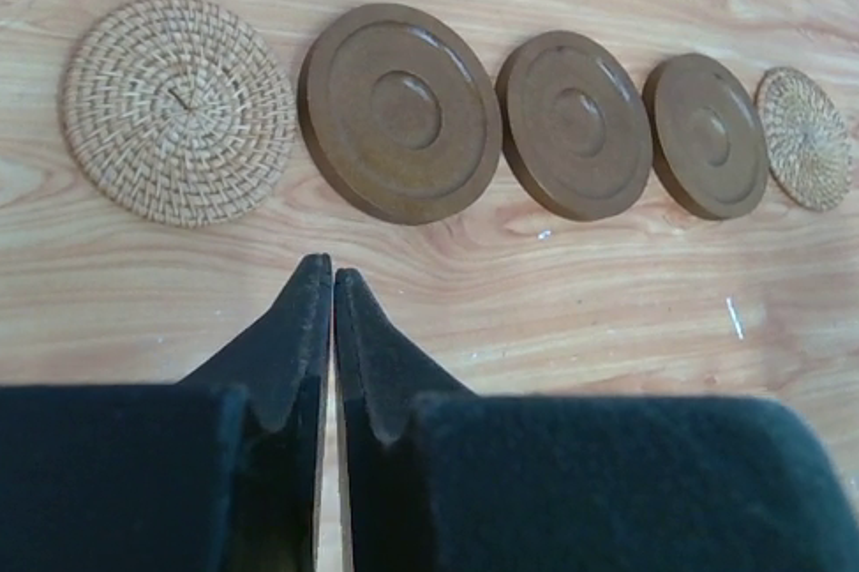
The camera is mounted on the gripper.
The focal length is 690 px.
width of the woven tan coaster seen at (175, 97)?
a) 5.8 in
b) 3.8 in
b)
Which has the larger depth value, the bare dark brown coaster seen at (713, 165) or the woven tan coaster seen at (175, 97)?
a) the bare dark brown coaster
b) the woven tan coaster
a)
